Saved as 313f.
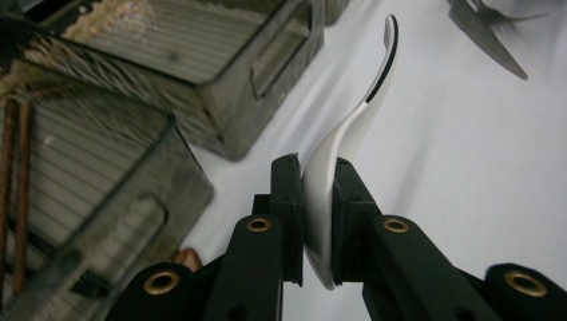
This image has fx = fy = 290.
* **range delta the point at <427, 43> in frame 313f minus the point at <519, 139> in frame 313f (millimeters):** 58
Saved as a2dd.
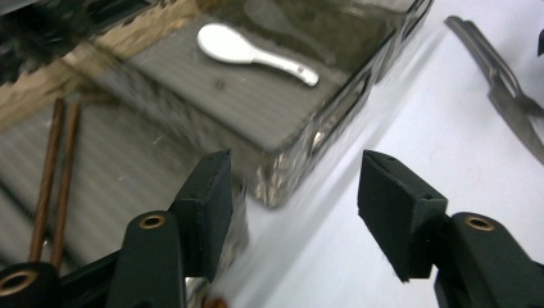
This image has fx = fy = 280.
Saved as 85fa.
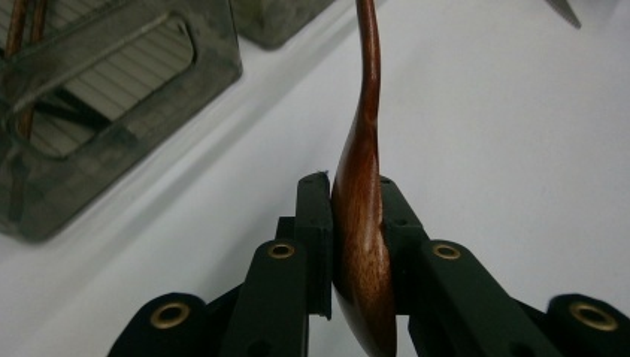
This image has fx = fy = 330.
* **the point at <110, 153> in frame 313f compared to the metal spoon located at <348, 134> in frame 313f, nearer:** metal spoon located at <348, 134> in frame 313f
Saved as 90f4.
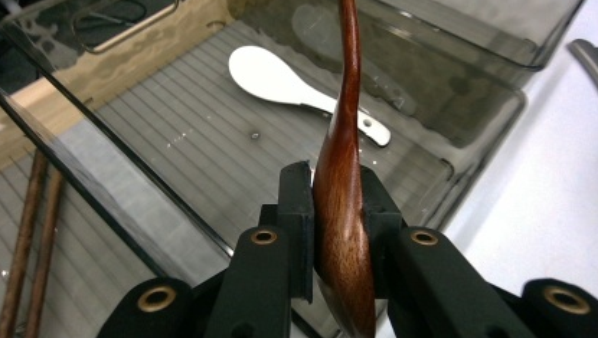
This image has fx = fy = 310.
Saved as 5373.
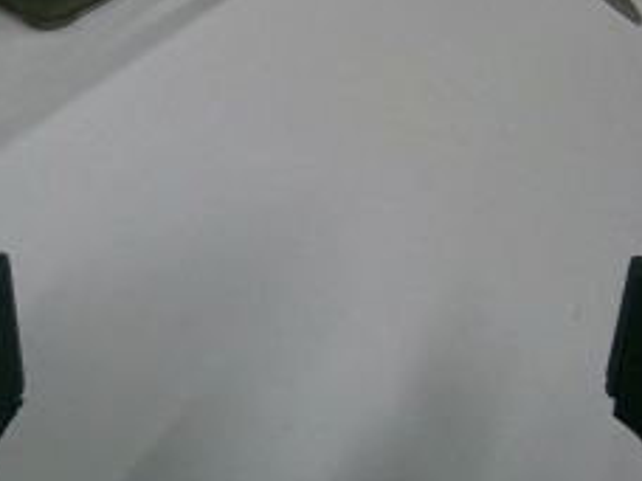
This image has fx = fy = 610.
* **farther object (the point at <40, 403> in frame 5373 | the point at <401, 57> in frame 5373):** point at <401, 57> in frame 5373
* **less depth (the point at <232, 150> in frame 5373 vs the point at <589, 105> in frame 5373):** point at <232, 150> in frame 5373
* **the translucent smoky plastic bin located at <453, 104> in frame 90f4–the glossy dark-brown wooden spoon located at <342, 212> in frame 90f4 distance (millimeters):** 156
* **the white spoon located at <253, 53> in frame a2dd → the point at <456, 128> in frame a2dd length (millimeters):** 209
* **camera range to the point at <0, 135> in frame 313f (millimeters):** 252
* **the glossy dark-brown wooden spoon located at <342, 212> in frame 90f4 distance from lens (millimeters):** 80
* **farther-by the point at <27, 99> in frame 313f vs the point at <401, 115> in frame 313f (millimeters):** 46
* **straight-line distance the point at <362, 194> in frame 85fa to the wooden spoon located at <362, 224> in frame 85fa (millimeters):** 8
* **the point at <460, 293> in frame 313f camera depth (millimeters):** 50
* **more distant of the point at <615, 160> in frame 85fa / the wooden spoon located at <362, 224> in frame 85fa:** point at <615, 160> in frame 85fa
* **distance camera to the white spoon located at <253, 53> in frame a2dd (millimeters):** 292
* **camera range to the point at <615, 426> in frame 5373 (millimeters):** 148
